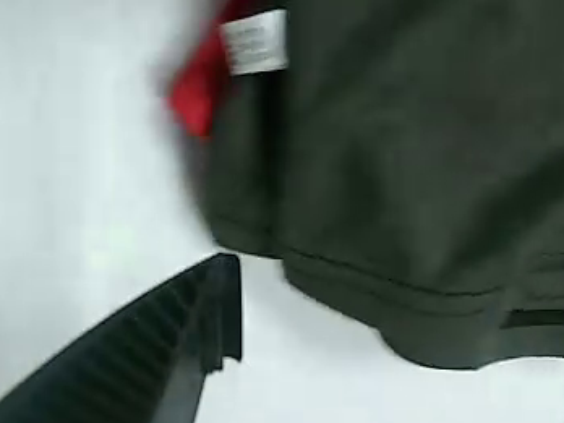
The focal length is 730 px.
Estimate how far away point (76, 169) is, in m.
0.234
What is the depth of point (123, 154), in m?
0.233
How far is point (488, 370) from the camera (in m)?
0.266
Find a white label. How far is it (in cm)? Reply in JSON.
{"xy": [255, 41], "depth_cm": 18.2}
